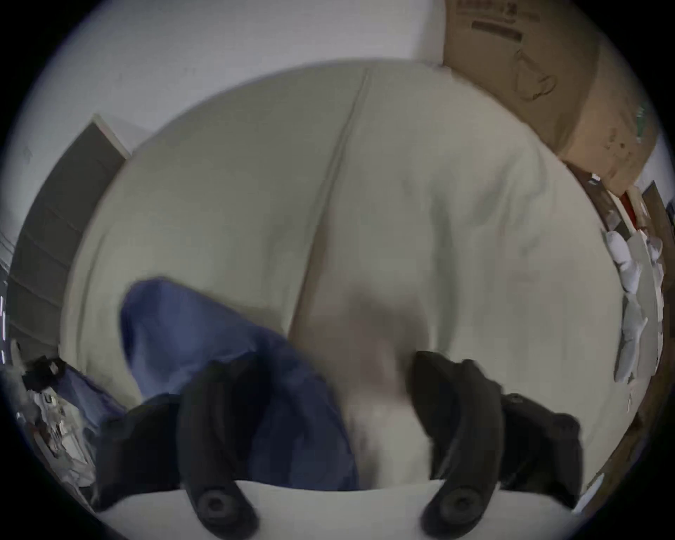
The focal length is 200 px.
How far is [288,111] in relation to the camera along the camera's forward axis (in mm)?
163

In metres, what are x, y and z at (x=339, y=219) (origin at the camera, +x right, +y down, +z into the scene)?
(0.001, -0.029, 0.112)

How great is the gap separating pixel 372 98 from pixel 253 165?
0.151 meters

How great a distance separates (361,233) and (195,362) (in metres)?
0.125

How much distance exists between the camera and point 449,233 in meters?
0.105

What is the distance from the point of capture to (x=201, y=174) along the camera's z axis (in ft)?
0.466

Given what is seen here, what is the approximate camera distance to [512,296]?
9.0cm

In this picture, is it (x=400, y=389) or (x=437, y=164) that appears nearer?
(x=400, y=389)

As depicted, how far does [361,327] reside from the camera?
9.3cm

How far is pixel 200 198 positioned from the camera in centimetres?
13.1

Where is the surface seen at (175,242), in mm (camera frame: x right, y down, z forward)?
(-123, -22, 119)

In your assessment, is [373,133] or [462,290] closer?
[462,290]

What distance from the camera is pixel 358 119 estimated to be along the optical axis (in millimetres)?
147

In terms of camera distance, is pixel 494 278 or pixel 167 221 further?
pixel 167 221

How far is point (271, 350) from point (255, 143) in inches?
6.61

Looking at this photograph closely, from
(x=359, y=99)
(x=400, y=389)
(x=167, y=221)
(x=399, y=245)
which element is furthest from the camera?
(x=359, y=99)

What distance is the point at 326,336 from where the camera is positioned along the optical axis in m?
0.092

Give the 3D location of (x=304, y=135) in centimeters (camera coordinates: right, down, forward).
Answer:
(-2.8, -11.5, 14.4)

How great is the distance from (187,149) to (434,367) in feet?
1.001

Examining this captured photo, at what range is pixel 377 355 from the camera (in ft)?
0.289

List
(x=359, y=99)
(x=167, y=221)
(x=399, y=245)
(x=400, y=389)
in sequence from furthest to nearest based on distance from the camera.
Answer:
1. (x=359, y=99)
2. (x=167, y=221)
3. (x=399, y=245)
4. (x=400, y=389)

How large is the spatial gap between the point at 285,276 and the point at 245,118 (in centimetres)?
20.5

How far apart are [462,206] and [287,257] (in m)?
0.114
